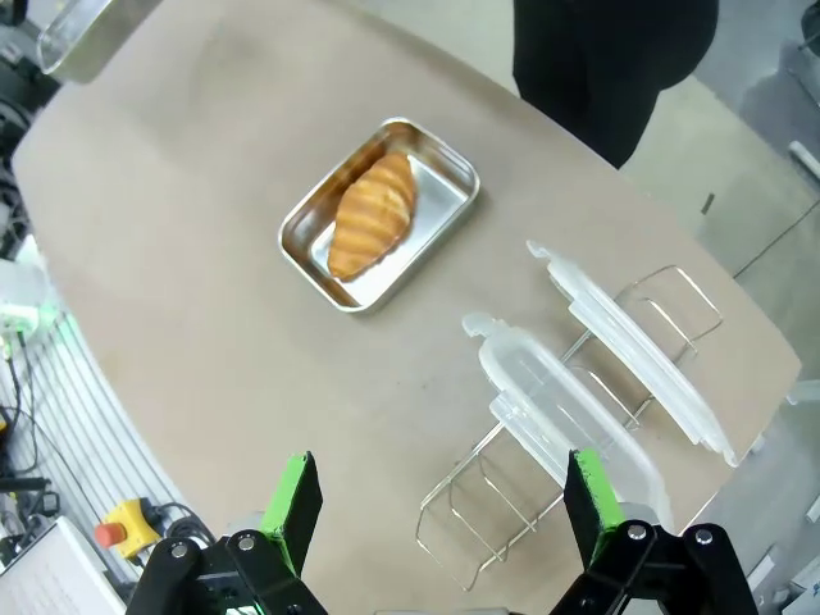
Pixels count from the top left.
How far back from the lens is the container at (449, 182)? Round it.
47 cm
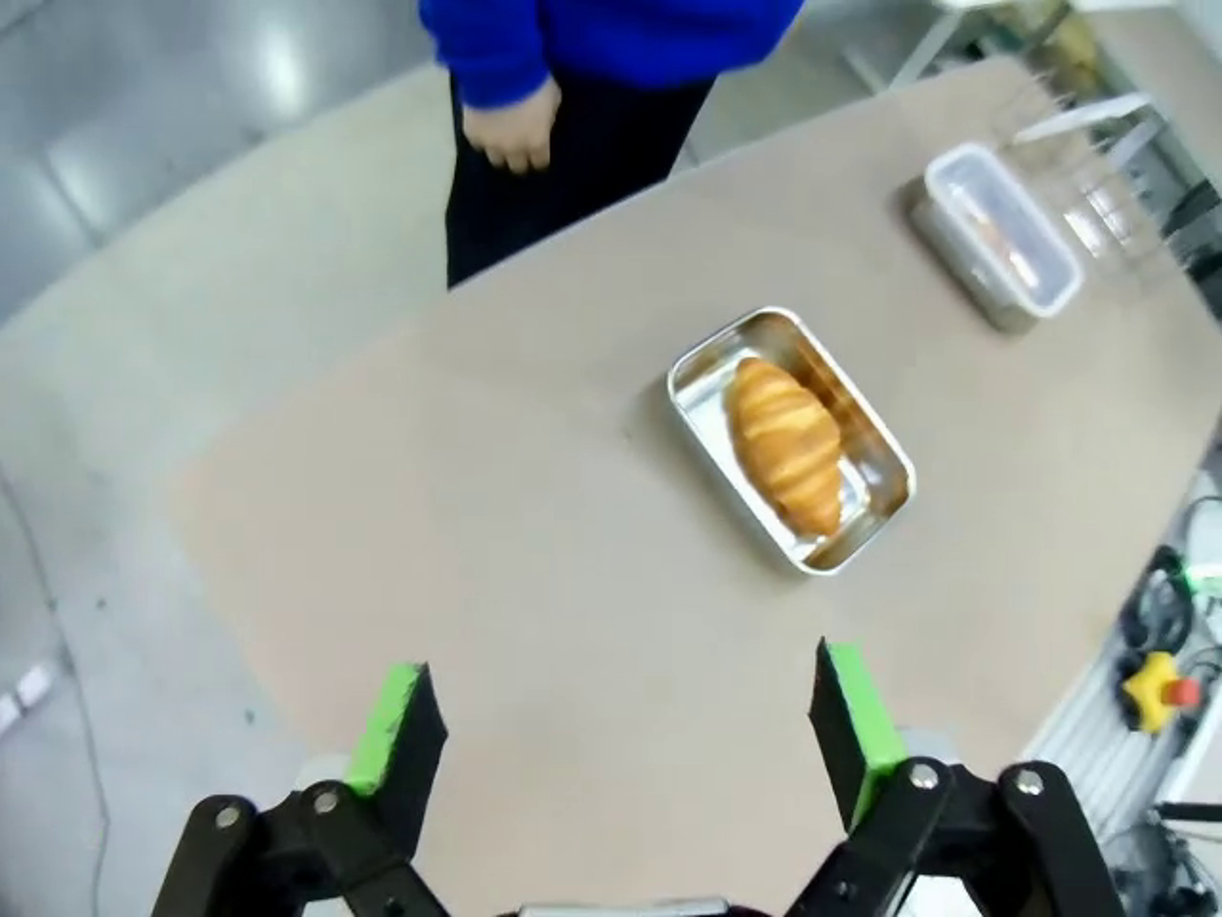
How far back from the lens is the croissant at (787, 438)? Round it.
49 cm
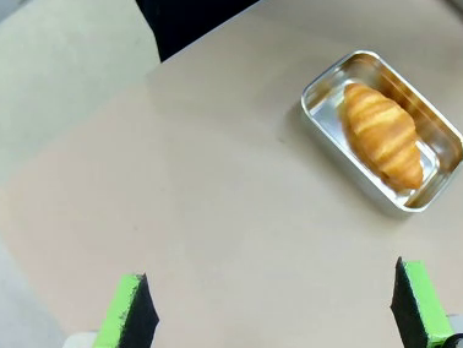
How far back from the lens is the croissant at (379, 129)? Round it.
49 cm
